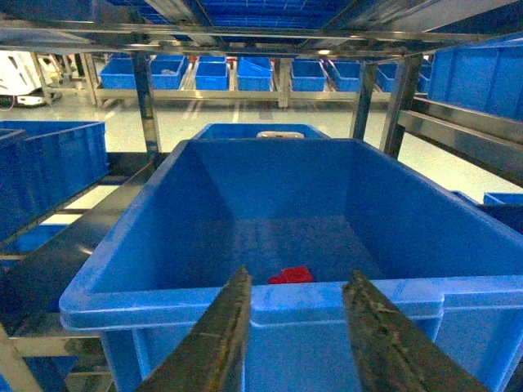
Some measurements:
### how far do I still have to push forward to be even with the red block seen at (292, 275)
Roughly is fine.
26 cm

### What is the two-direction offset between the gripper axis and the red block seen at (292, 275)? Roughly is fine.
2 cm right, 24 cm down

